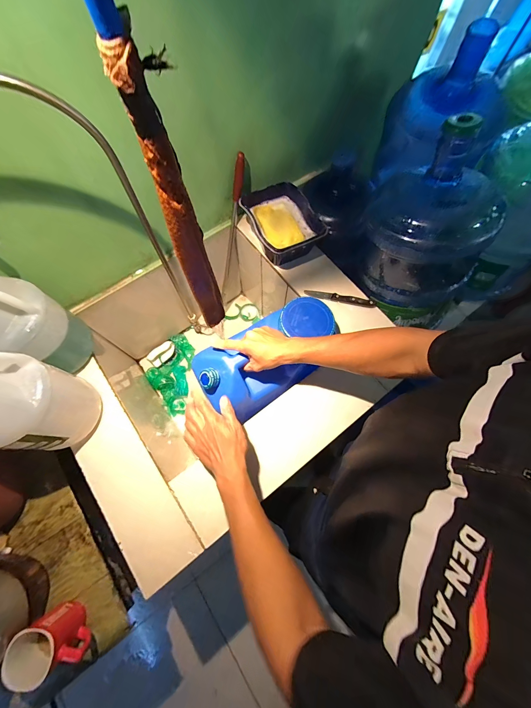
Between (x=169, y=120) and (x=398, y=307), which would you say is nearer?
(x=169, y=120)

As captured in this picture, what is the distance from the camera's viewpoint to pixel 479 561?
164 millimetres

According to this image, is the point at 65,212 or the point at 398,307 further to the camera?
the point at 398,307

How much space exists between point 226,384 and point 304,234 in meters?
0.437

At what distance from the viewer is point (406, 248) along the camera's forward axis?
537 millimetres

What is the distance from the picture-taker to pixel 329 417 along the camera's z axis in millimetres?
661

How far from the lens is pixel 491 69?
1.219 metres

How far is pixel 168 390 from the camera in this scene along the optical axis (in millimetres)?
949

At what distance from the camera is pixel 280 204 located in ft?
2.384

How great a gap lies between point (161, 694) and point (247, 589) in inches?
57.60

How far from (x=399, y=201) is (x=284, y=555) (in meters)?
0.629

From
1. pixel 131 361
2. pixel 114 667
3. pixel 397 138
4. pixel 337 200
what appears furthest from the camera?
pixel 114 667

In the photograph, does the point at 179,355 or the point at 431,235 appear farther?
the point at 179,355

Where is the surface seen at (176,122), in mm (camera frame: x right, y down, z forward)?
(-179, -465, 542)

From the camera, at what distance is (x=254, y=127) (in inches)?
30.60

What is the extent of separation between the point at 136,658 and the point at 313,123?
2125 mm

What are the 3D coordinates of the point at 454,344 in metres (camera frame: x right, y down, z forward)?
(0.239, -0.012, 0.341)

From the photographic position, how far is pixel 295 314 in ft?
1.917

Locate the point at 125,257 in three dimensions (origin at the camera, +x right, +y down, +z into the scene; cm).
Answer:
(-34.6, -23.8, 66.6)

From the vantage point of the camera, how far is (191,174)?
0.633 m

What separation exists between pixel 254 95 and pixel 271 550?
978mm

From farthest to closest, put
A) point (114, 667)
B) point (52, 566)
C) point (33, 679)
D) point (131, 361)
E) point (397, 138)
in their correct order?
point (114, 667), point (131, 361), point (397, 138), point (52, 566), point (33, 679)

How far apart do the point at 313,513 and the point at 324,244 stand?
0.745m
